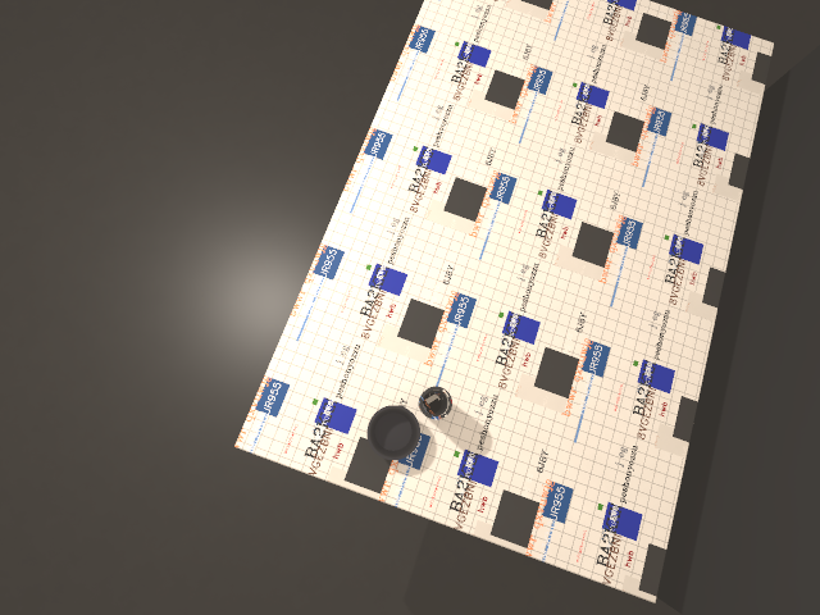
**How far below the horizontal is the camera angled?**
around 77°

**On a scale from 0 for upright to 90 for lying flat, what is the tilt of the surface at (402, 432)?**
around 90°

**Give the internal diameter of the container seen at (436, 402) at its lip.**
around 4.0 centimetres

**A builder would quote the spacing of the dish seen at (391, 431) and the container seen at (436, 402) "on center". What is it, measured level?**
around 7.6 centimetres

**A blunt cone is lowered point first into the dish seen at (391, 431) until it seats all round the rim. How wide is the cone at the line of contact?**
around 7.6 centimetres

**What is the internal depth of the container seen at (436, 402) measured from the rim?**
around 7.6 centimetres

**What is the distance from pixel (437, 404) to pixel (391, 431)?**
around 8.7 centimetres

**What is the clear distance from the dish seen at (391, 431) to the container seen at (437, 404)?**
around 1.2 centimetres

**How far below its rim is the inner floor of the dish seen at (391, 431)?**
around 3.1 centimetres

